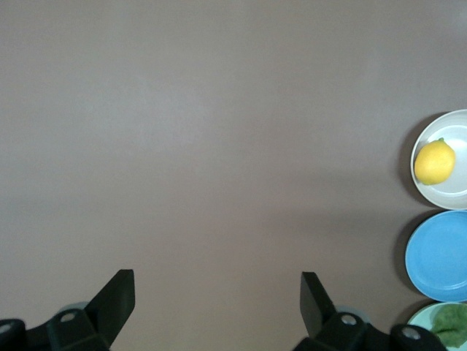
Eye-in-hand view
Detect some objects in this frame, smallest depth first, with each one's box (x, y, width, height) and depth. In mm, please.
yellow lemon: [414, 138, 41, 47]; 524 mm
blue plate: [406, 211, 61, 91]; 594 mm
green leafy vegetable: [431, 303, 36, 45]; 599 mm
light green plate: [408, 302, 59, 49]; 605 mm

